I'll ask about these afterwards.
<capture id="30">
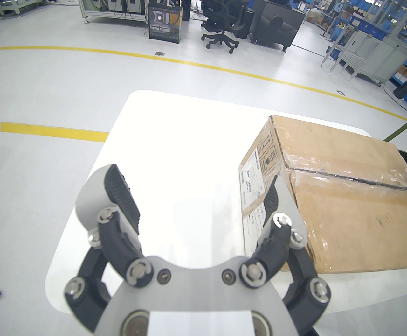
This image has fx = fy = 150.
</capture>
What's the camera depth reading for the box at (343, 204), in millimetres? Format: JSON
{"answer_mm": 190}

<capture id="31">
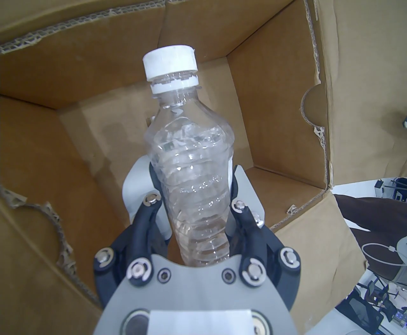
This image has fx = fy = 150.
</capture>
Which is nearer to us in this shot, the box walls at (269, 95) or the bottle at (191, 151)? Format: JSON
{"answer": "bottle"}

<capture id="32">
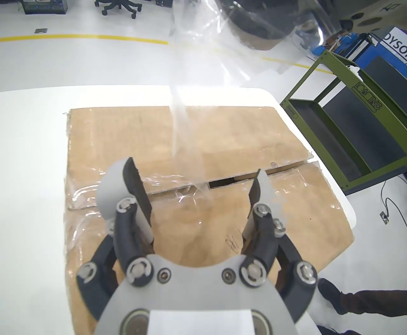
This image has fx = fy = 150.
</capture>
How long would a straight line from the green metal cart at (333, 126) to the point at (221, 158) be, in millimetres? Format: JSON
{"answer_mm": 1224}

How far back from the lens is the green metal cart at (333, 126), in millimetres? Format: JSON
{"answer_mm": 975}

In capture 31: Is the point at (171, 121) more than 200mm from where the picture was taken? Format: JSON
{"answer": false}

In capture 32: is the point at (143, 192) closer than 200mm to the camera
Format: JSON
{"answer": true}

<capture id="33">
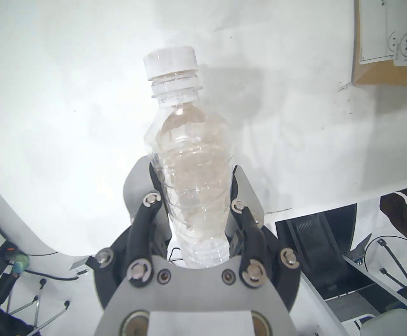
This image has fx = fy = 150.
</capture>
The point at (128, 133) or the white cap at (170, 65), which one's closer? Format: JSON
{"answer": "white cap at (170, 65)"}

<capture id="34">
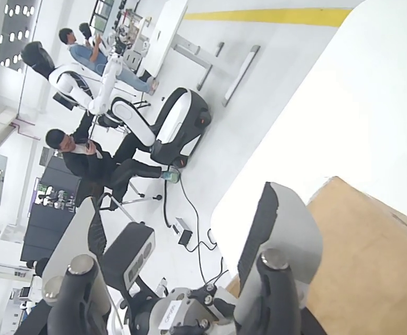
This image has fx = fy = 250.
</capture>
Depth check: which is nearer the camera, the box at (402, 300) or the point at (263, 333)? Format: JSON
{"answer": "point at (263, 333)"}

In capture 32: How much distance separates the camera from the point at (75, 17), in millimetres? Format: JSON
{"answer_mm": 1659}

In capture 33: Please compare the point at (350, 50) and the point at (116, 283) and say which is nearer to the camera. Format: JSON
{"answer": "point at (116, 283)"}

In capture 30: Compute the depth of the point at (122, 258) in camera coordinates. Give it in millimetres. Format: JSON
{"answer_mm": 64}

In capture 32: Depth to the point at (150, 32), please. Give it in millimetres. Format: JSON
{"answer_mm": 1909}

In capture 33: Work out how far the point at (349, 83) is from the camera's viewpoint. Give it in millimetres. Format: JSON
{"answer_mm": 129}

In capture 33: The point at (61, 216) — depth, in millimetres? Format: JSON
{"answer_mm": 200}

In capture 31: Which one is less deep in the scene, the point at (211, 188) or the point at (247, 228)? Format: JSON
{"answer": "point at (247, 228)"}

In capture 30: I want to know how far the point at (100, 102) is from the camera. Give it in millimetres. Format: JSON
{"answer_mm": 1328}

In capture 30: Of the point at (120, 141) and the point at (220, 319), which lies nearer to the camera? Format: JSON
{"answer": "point at (220, 319)"}

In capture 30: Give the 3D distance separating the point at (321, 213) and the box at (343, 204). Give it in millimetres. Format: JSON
{"answer_mm": 44}

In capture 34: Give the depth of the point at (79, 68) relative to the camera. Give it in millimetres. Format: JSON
{"answer_mm": 1952}

